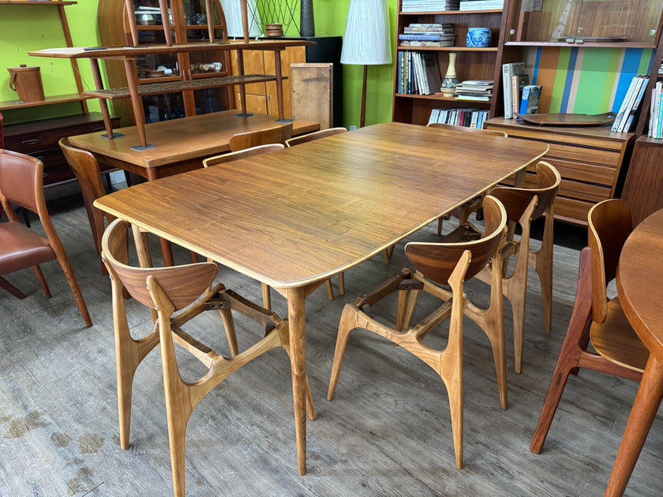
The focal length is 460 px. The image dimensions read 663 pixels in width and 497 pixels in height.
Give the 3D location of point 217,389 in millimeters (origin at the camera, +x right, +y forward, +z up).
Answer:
(-452, 1806, -558)

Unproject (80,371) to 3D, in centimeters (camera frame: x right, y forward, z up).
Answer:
(-105, 191, -51)

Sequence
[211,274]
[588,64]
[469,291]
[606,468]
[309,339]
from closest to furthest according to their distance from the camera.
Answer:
1. [211,274]
2. [606,468]
3. [309,339]
4. [469,291]
5. [588,64]

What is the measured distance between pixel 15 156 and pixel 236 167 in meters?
0.97

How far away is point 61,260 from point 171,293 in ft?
3.99

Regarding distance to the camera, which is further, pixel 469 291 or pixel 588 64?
pixel 588 64

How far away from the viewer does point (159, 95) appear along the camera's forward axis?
413 centimetres

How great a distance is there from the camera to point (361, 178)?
1.77 metres

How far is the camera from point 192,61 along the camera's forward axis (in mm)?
4262

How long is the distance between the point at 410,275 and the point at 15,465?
58.1 inches

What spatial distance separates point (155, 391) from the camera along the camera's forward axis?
179 centimetres

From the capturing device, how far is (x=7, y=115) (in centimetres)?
359

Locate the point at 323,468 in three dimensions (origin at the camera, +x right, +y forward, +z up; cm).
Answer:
(-3, 147, -71)

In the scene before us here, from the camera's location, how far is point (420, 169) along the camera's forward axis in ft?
6.15

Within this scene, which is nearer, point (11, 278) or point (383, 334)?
point (383, 334)

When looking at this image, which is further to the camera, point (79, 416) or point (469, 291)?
point (469, 291)

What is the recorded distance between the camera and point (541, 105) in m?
3.36

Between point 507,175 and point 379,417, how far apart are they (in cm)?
105

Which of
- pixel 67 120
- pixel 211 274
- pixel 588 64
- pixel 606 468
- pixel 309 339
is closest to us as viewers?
pixel 211 274

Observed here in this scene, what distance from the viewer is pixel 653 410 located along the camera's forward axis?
40.2 inches

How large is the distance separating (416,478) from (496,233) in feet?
2.64

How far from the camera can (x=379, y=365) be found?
1.93 metres

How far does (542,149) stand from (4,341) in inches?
105
